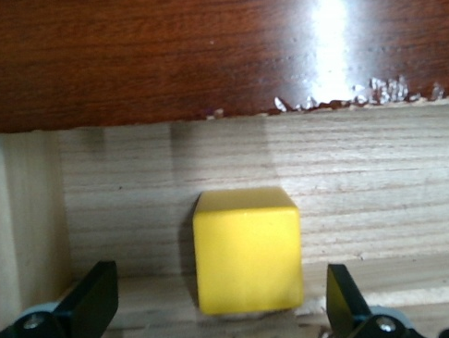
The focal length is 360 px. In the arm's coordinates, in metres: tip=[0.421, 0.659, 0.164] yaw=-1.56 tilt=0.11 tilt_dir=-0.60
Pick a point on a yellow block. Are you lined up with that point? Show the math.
Yellow block: pixel (247, 248)
Spot straight below the gripper: (225, 268)
Offset right in the picture ≈ 0.011 m
Offset up in the picture ≈ 0.009 m
Picture right, in the arm's axes = (cos(yaw), sin(yaw)) = (cos(-1.56), sin(-1.56)) = (0.011, -1.000)
Picture up, in the arm's axes = (-sin(yaw), cos(yaw)) = (1.000, 0.011)
Move = offset right × picture right + offset up × picture up = 0.011 × (0.011, -1.000) + 0.009 × (1.000, 0.011) = (0.009, -0.011) m
Goal = tip + move = (0.421, 0.659) + (0.009, -0.011) = (0.430, 0.648) m
Length of the move = √(0.009² + (-0.011)²) = 0.014 m
Lined up (within 0.02 m)? 0.014 < 0.02, so yes
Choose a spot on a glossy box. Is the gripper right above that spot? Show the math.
Glossy box: pixel (329, 6)
Spot straight below the gripper: (225, 268)
Offset right in the picture ≈ 0.038 m
Offset up in the picture ≈ 0.108 m
Picture right, in the arm's axes = (cos(yaw), sin(yaw)) = (cos(-1.56), sin(-1.56)) = (0.011, -1.000)
Picture up, in the arm's axes = (-sin(yaw), cos(yaw)) = (1.000, 0.011)
Move = offset right × picture right + offset up × picture up = 0.038 × (0.011, -1.000) + 0.108 × (1.000, 0.011) = (0.108, -0.037) m
Goal = tip + move = (0.421, 0.659) + (0.108, -0.037) = (0.529, 0.622) m
Length of the move = √(0.108² + (-0.037)²) = 0.114 m
Lined up (within 0.02 m)? 0.114 ≥ 0.02, so no
